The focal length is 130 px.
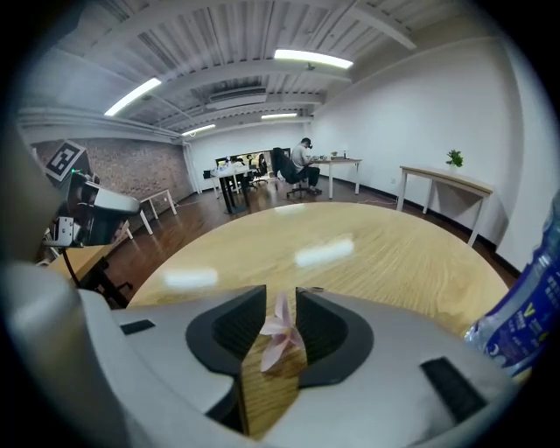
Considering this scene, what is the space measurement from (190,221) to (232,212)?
0.89 meters

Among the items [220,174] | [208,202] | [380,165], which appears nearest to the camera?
[220,174]

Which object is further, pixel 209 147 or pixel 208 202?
pixel 209 147

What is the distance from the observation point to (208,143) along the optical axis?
4.50 meters

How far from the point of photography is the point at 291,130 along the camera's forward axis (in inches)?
193.01

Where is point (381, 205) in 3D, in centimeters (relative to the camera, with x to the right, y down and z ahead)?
(174.7, -31.7, 198.9)

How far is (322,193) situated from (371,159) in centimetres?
137.3

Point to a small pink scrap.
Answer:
[280, 336]

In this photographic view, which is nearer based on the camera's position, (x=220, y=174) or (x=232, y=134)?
(x=220, y=174)

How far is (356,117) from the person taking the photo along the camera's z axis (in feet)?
7.74

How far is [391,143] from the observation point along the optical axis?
1.83 m

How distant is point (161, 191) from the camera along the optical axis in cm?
246.8

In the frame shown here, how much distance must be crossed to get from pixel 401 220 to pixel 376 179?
3.02 m

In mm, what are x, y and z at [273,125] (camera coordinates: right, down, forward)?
(-357, -4001, 4692)

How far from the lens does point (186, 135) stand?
12.323 feet

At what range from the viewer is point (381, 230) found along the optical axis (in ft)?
0.79

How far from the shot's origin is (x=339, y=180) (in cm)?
386.4

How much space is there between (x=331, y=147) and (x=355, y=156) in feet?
3.73
